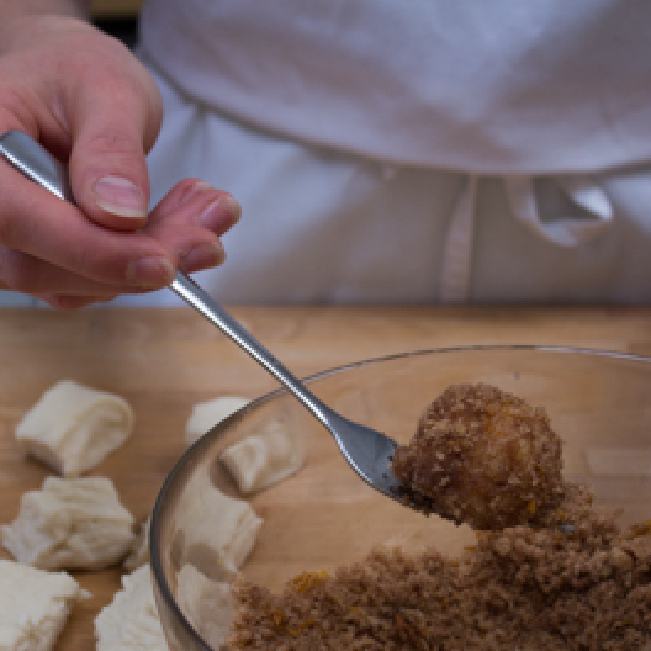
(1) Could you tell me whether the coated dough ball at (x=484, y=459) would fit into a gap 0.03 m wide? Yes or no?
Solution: no
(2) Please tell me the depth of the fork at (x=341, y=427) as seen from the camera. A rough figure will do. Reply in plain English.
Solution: The distance from the camera to the fork at (x=341, y=427) is 0.42 m.
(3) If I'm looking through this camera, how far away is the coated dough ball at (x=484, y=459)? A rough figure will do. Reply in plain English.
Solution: The distance between the lens and the coated dough ball at (x=484, y=459) is 0.39 m.
